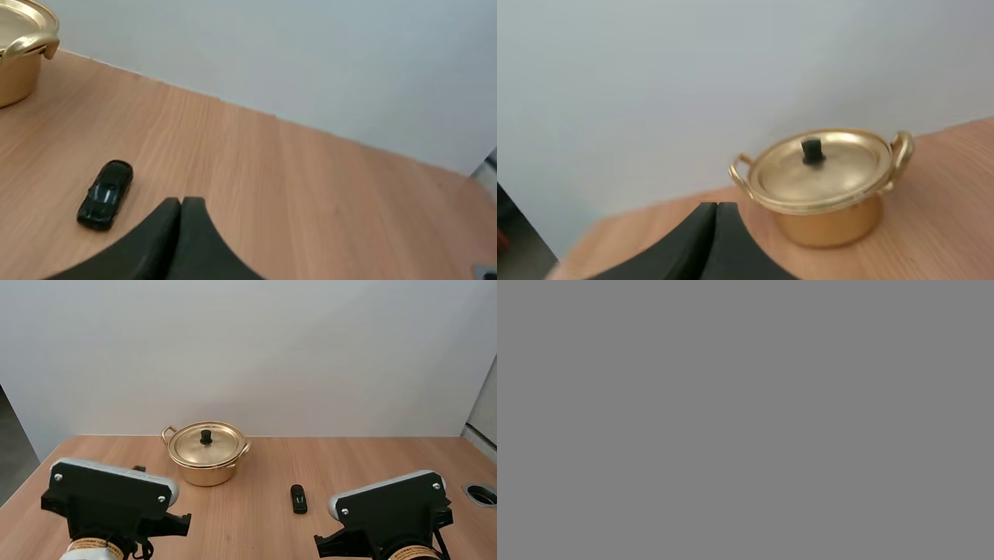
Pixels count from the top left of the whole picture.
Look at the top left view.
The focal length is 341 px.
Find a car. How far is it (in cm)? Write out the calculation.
Position in the image: (105, 194)
Edge pixels: (90, 186), (121, 202)
Apparent span = √((121 - 90)² + (202 - 186)²) = 35 px
True span ≈ 2.8 cm
Distance = focal length · true span / apparent span = 341 · 2.8 / 35 = 27.3 cm
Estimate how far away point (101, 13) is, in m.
0.45
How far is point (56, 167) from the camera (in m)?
0.30
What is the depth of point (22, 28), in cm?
34.3
